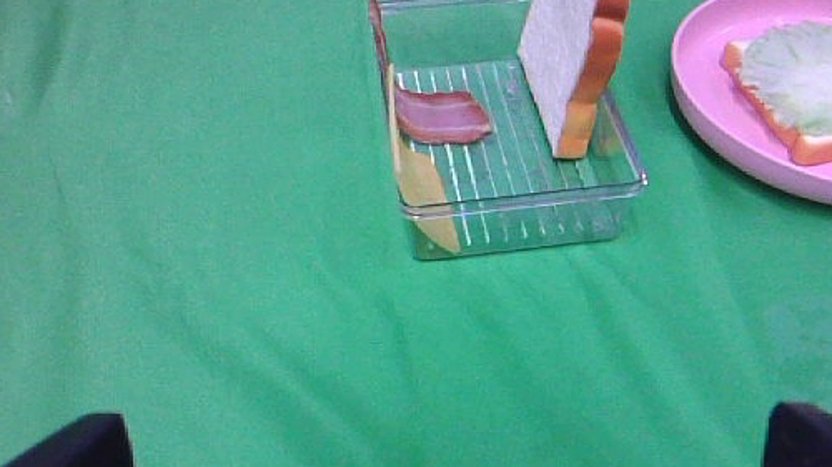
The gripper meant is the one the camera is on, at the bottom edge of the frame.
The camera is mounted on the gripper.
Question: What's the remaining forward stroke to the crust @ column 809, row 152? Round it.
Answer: Something like 15in.

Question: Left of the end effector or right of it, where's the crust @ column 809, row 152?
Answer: Hmm, right.

